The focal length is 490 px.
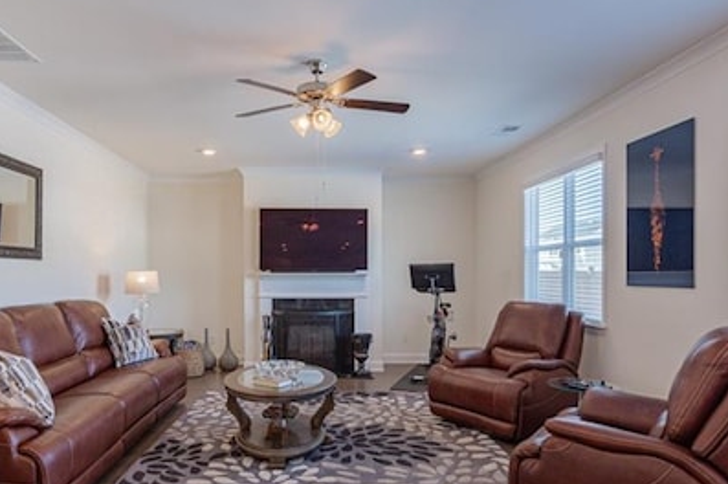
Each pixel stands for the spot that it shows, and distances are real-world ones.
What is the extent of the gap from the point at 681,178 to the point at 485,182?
353cm

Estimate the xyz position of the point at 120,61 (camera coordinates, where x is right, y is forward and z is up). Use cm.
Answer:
(-156, 307, 114)

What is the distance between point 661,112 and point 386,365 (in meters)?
4.31

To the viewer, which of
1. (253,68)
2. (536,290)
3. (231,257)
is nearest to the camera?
(253,68)

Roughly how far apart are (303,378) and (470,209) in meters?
4.41

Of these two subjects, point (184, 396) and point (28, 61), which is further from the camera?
point (184, 396)

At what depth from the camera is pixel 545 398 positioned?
379cm

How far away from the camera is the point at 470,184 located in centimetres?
723

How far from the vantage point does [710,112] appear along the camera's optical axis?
3.22m

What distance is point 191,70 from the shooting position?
3235 millimetres

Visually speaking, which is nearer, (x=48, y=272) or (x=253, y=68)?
(x=253, y=68)

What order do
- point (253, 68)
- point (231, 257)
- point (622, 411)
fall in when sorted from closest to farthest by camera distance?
point (622, 411)
point (253, 68)
point (231, 257)

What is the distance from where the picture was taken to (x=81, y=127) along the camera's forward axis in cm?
442

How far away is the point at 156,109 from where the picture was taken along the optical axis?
3961 mm

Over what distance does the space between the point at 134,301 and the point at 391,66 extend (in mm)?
4484

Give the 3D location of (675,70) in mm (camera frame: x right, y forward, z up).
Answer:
(1999, 3482, 1095)

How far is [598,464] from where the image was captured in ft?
7.11

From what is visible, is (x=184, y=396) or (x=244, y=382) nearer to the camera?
(x=244, y=382)

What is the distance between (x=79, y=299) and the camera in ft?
14.7

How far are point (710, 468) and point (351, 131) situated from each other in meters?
3.72

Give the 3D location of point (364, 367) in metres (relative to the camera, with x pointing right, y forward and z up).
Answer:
(-0.02, 6.14, -1.61)

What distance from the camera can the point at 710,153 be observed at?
3.21 m

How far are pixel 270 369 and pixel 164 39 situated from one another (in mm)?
2319
